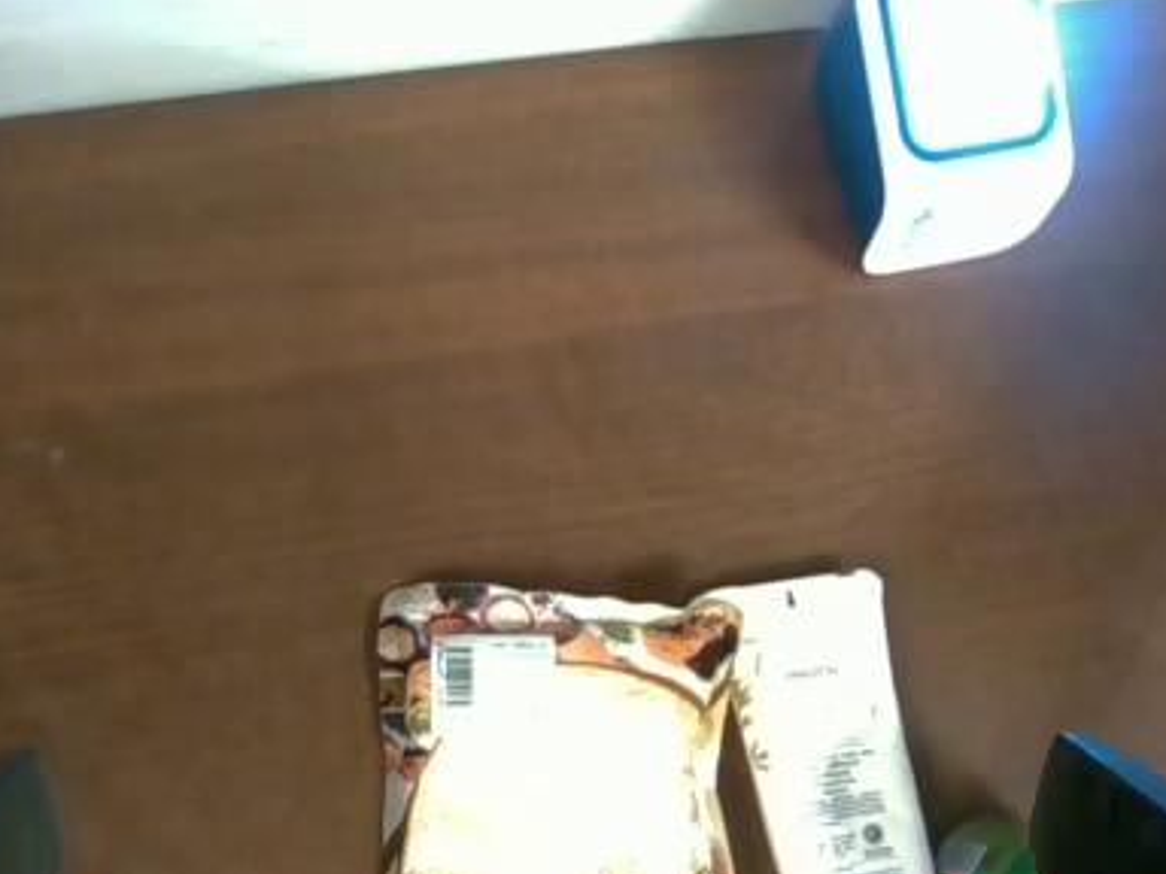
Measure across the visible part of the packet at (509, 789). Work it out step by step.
Real size: about 12.7 cm
Edges: (387, 789), (712, 789)
Size in pixels = 712 - 387 = 325 px
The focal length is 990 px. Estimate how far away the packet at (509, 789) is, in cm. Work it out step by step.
Distance = focal length * real size / size in pixels = 990 * 12.7 / 325 = 38.7 cm
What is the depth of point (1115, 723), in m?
0.426
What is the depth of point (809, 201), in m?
0.485
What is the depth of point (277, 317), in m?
0.450
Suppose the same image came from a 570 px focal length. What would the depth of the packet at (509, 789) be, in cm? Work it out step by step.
Distance = focal length * real size / size in pixels = 570 * 12.7 / 325 = 22.3 cm
